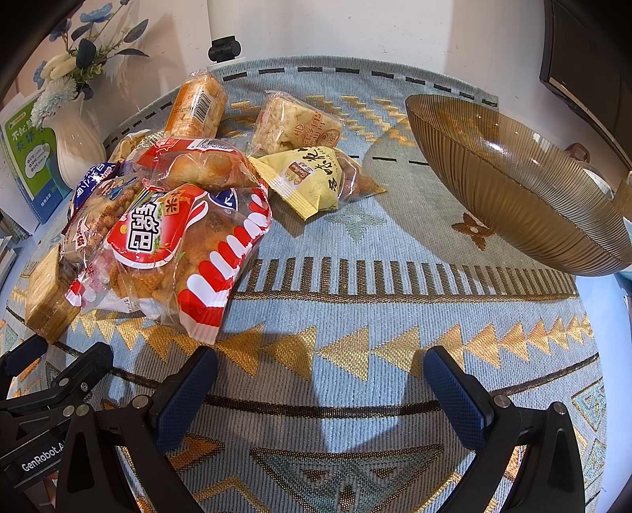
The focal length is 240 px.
I'd like to know which is nearer the camera: the spot at pixel 279,124 or the spot at pixel 121,351. Tell me briefly. The spot at pixel 121,351 sits closer.
Could you estimate how far the spot at pixel 394,442 is from the camera, in cm? Tell me briefly. It's 8.3 centimetres away.
Report the point-to-point distance between the spot at pixel 279,124 and the spot at pixel 299,351. In cm, please. Tell me briefly. Approximately 15.0 centimetres.
From where this photo was taken, how far away is the spot at pixel 304,241, in cm? Tell me briefly. It's 15.5 centimetres away.
